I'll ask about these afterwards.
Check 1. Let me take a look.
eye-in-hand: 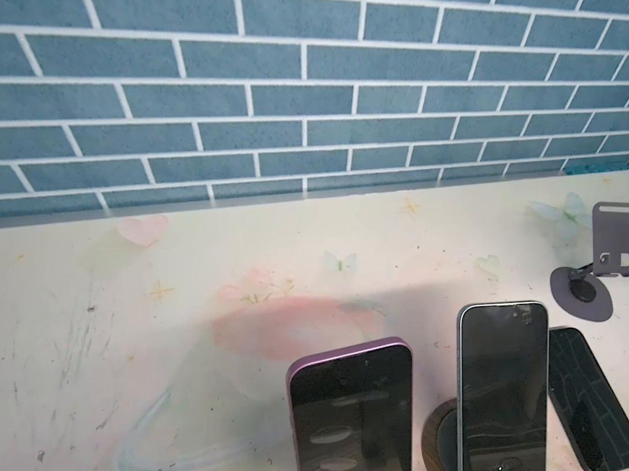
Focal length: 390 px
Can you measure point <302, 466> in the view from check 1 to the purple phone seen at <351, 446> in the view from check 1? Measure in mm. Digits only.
28
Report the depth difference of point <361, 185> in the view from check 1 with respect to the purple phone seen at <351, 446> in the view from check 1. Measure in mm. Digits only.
372
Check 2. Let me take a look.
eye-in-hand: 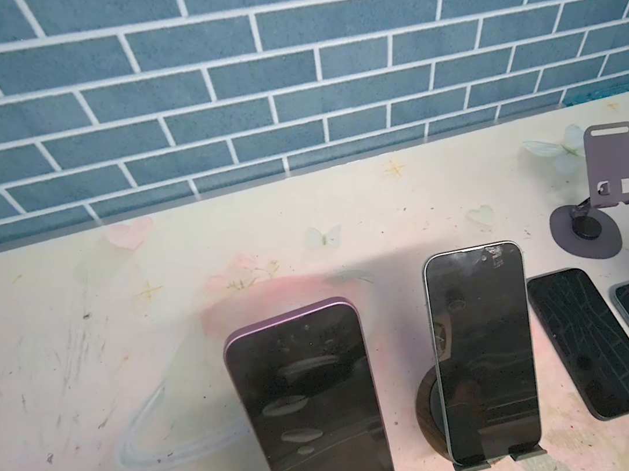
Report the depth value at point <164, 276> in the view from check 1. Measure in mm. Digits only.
456
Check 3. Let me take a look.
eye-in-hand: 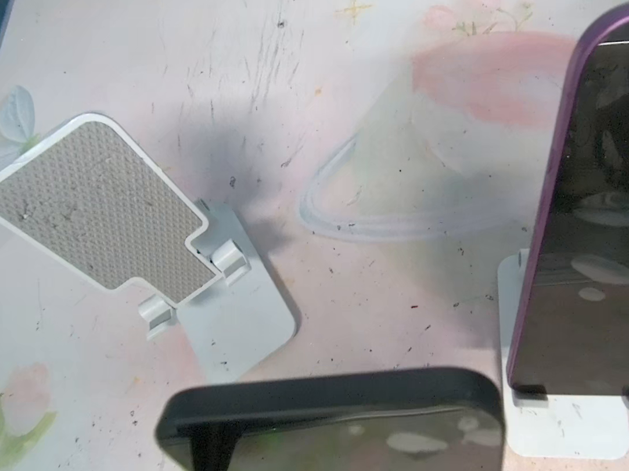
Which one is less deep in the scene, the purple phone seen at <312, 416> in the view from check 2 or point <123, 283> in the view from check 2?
purple phone seen at <312, 416> in the view from check 2
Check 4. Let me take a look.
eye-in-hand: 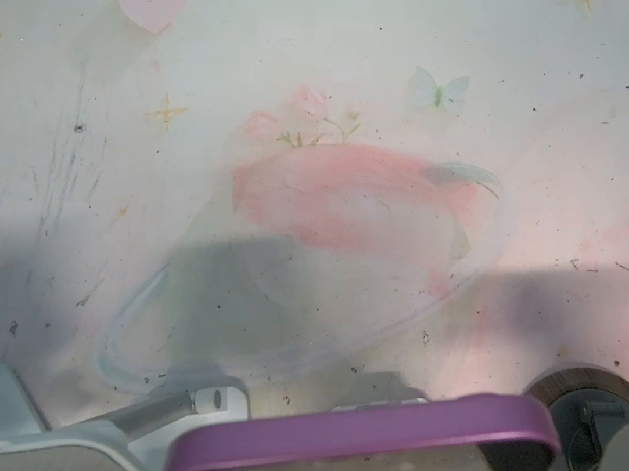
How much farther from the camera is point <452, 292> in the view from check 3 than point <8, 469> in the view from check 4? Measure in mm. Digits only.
105
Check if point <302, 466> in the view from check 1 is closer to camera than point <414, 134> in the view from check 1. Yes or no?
yes
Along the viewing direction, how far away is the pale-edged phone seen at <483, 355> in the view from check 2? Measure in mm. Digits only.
247
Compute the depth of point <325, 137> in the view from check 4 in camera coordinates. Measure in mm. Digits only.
287
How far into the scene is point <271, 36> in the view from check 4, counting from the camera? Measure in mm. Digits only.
326
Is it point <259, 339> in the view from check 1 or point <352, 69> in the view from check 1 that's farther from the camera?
point <352, 69> in the view from check 1
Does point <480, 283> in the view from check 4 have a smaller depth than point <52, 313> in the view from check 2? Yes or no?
yes
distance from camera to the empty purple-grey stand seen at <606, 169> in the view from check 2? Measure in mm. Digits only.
362
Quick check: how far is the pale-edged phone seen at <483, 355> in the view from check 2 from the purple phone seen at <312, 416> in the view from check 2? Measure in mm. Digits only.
123
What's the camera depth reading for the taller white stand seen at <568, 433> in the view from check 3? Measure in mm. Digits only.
178
